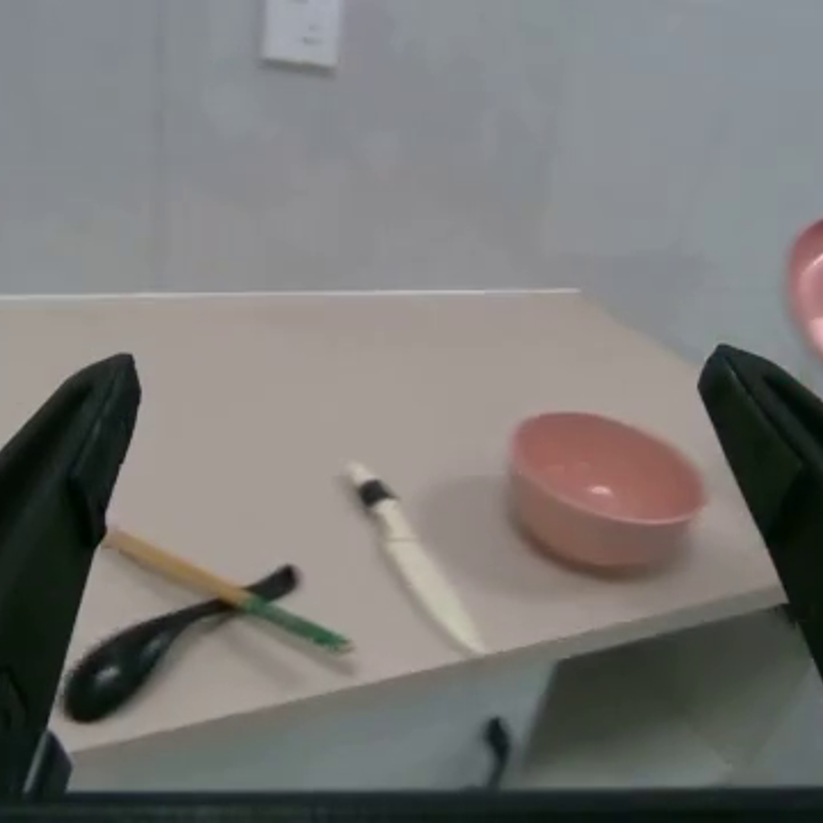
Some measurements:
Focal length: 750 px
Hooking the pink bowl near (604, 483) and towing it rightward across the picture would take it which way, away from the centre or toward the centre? away from the centre
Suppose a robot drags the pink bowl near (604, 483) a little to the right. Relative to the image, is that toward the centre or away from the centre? away from the centre
